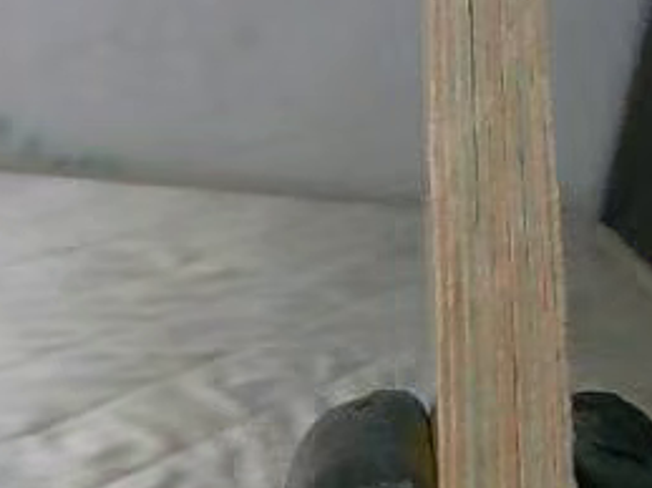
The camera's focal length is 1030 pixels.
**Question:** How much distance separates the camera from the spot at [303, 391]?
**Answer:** approximately 93.5 centimetres

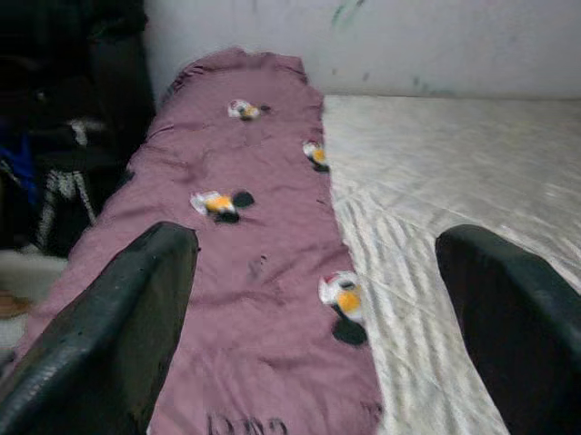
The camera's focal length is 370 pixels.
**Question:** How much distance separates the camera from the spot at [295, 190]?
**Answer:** approximately 81.9 centimetres

